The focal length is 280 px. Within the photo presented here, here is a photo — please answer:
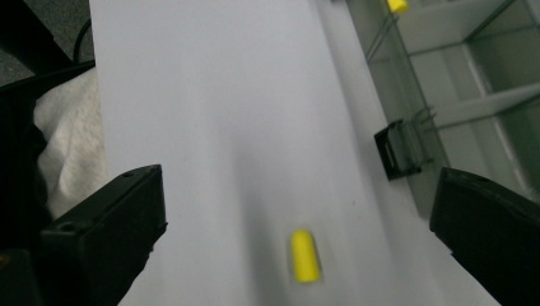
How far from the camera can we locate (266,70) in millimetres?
169

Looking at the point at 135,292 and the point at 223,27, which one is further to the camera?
the point at 223,27

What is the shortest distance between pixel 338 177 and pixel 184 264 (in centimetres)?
9.6

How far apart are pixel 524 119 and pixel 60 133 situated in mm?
318

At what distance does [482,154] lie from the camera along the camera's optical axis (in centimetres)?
15.5

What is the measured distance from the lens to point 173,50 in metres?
0.17

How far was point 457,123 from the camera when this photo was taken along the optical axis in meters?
0.16

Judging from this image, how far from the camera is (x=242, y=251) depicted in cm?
14.9

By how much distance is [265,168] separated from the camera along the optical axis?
157 millimetres

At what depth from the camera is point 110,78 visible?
0.17 metres

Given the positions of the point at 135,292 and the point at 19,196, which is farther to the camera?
the point at 19,196

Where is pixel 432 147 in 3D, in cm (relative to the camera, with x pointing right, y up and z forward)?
(7.1, 0.2, 12.0)

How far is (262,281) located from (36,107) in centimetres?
27.8

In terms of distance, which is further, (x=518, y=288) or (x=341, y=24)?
(x=341, y=24)

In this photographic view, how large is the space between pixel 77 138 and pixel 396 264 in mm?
245

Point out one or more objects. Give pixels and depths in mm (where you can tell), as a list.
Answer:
- yellow earplug (305, 255): 138 mm
- organizer box (471, 96)

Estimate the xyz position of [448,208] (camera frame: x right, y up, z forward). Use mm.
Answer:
(52, -16, 79)

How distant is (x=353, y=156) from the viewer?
0.517 ft
